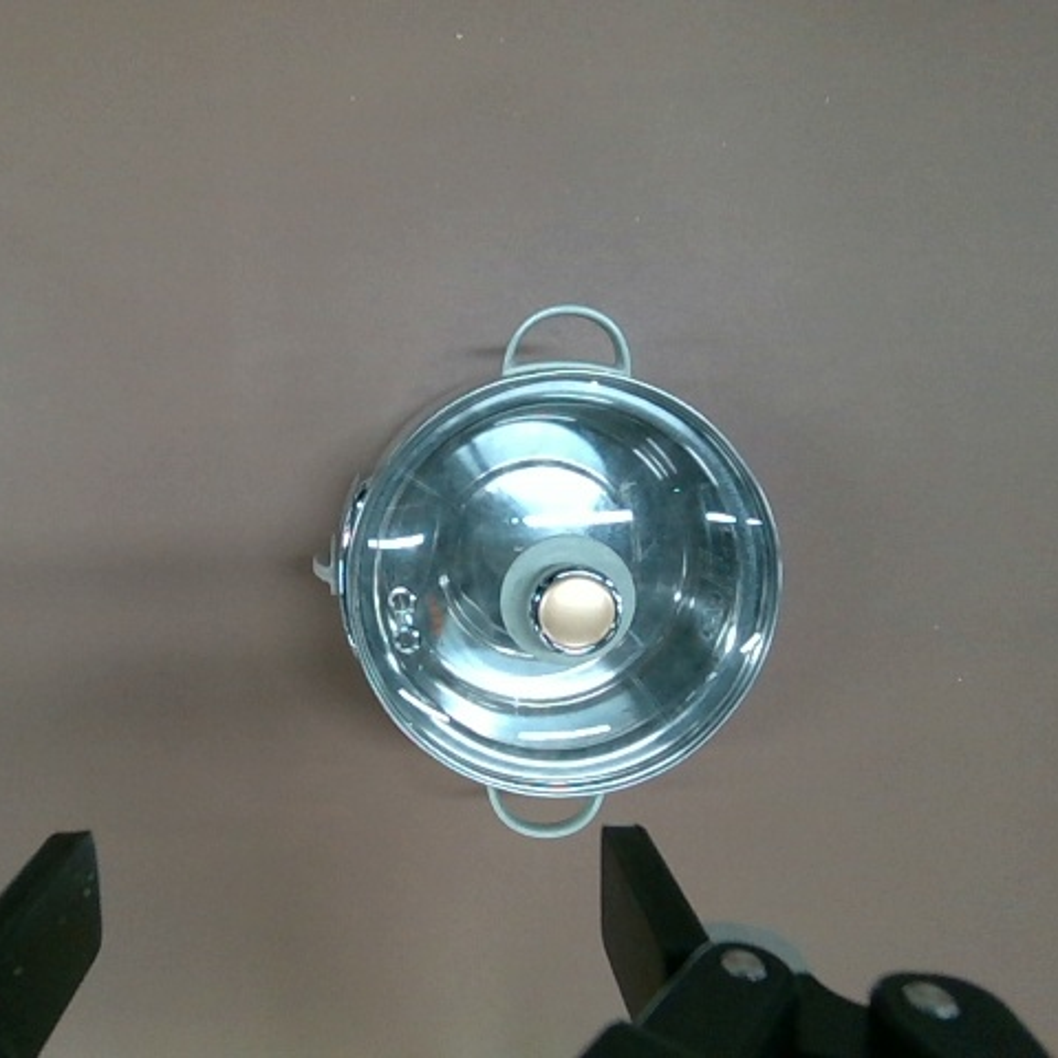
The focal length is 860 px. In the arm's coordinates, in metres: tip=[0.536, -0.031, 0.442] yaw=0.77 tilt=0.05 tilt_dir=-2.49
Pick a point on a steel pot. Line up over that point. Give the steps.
Steel pot: pixel (556, 574)
Going straight down, the gripper lands at: (411, 567)
Gap right in the image ≈ 0.076 m
Gap up in the image ≈ 0.010 m
Image right, in the arm's axes = (cos(yaw), sin(yaw)) = (cos(0.77), sin(0.77)) = (0.718, 0.696)
Image up, in the arm's axes = (-sin(yaw), cos(yaw)) = (-0.696, 0.718)
Move = gap right * image right + gap up * image up = 0.076 * (0.718, 0.696) + 0.010 * (-0.696, 0.718) = (0.048, 0.060) m
Target = tip + move = (0.536, -0.031) + (0.048, 0.060) = (0.584, 0.029) m
Distance to move = sqrt(0.048^2 + 0.060^2) = 0.077 m
Already lined up (within 0.02 m)? 0.077 >= 0.02, so no
